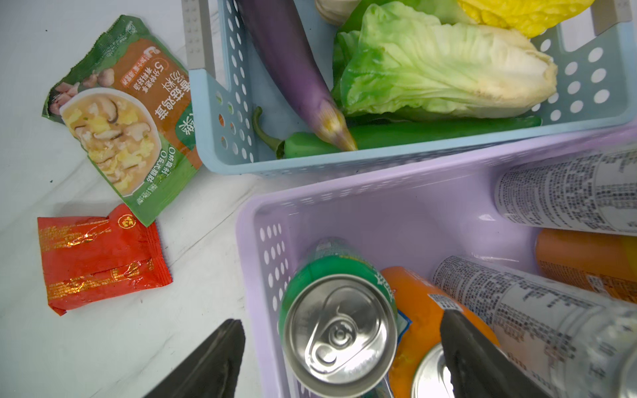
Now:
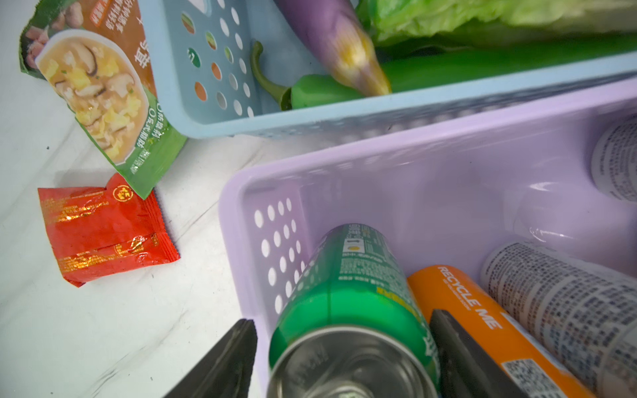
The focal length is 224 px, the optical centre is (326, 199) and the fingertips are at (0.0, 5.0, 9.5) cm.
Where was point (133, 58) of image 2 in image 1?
[153, 112]
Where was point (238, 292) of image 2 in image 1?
[247, 290]
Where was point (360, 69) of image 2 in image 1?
[336, 133]
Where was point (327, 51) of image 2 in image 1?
[314, 120]
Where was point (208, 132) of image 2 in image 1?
[232, 171]
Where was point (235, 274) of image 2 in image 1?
[246, 277]
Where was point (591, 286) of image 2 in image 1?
[489, 275]
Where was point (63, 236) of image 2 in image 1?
[61, 261]
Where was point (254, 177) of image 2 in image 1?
[264, 202]
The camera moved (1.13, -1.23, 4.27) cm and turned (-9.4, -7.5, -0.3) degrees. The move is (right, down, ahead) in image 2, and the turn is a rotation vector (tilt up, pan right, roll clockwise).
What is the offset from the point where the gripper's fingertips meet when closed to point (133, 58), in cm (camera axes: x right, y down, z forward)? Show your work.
In image 1: (153, 112)
Lens distortion: small
Without the rotation = (153, 112) rotated by (9.4, 7.5, 0.3) degrees = (185, 76)
Shift in x = 185 - 133 = 52 px
Pixels from centre = 185 - 326 = -141 px
Depth = (focal length * move right - pixels from centre * move ahead) / shift = (224 * 1.13 - (-141) * 4.27) / 52 = (253.12 - (-602.07)) / 52 = 855.19 / 52 = 16.4 cm
Right of the camera: about -14.2 cm
Down from the camera: about -9.7 cm
Offset = (right, down, depth) - fingertips = (-14.2, -9.7, 16.4) - (0.0, 5.0, 9.5) = (-14.2, -14.7, 6.9) cm
Between the fingers? no
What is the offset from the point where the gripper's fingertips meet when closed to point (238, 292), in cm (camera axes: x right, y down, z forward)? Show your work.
In image 1: (247, 290)
Lens distortion: small
Without the rotation = (247, 290) rotated by (9.4, 7.5, 0.3) degrees = (281, 247)
Shift in y = 247 - 292 = -45 px
Pixels from centre = 247 - 199 = 48 px
Depth = (focal length * move down - pixels from centre * move ahead) / shift = (224 * (-1.23) - 48 * 4.27) / (-45) = (-275.52 - 204.96) / (-45) = -480.48 / (-45) = 10.7 cm
Right of the camera: about -4.2 cm
Down from the camera: about 4.2 cm
Offset = (right, down, depth) - fingertips = (-4.2, 4.2, 10.7) - (0.0, 5.0, 9.5) = (-4.2, -0.8, 1.2) cm
Between the fingers? maybe
